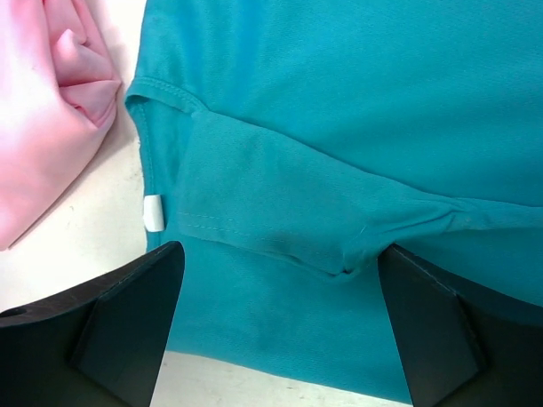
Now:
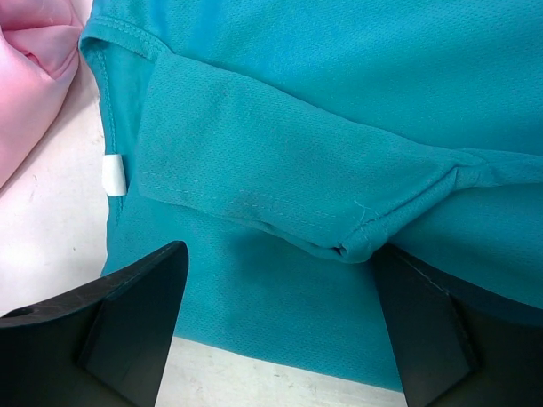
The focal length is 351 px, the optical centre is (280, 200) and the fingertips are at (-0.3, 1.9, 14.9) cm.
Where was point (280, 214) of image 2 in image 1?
[304, 248]
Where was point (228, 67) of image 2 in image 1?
[258, 122]
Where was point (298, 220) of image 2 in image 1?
[319, 254]
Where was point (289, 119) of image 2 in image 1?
[311, 169]
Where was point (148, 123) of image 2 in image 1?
[189, 171]
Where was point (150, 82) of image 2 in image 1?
[191, 136]
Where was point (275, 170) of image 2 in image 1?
[299, 211]
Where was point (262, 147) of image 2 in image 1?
[288, 191]
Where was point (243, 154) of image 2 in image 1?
[272, 197]
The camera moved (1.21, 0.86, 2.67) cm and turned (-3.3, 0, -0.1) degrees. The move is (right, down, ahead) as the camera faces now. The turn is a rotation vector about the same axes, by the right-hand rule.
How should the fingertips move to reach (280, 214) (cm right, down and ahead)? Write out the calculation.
Match in image 1: (304, 248)
Lens distortion: small
Corrected for the turn = (304, 248) rotated by (3.3, 0, 0.1) degrees = (304, 228)
Shift in x = 304 - 280 = 24 px
Pixels from centre = 304 - 280 = 24 px
Depth = (focal length * move right - pixels from centre * move ahead) / shift = (351 * 1.21 - 24 * 2.67) / 24 = (424.71 - 64.08) / 24 = 360.63 / 24 = 15.0 cm
Right of the camera = (x - centre x) * depth / focal length = (280 - 280) * 15.0 / 351 = 0.0 cm
Down from the camera = (y - centre y) * depth / focal length = (214 - 200) * 15.0 / 351 = 0.6 cm
Offset = (right, down, depth) - fingertips = (0.0, 0.6, 15.0) - (-0.3, 1.9, 14.9) = (0.3, -1.3, 0.1) cm
Between the fingers? maybe
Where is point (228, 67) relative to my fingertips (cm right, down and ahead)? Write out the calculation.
Match in image 1: (258, 122)
Lens distortion: small
Corrected for the turn = (258, 122) rotated by (3.3, 0, 0.1) degrees = (258, 100)
Shift in y = 100 - 67 = 33 px
Pixels from centre = 100 - 200 = -100 px
Depth = (focal length * move down - pixels from centre * move ahead) / shift = (351 * 0.86 - (-100) * 2.67) / 33 = (301.86 - (-267)) / 33 = 568.86 / 33 = 17.2 cm
Right of the camera = (x - centre x) * depth / focal length = (228 - 280) * 17.2 / 351 = -2.5 cm
Down from the camera = (y - centre y) * depth / focal length = (67 - 200) * 17.2 / 351 = -6.5 cm
Offset = (right, down, depth) - fingertips = (-2.5, -6.5, 17.2) - (-0.3, 1.9, 14.9) = (-2.2, -8.4, 2.3) cm
Between the fingers? no
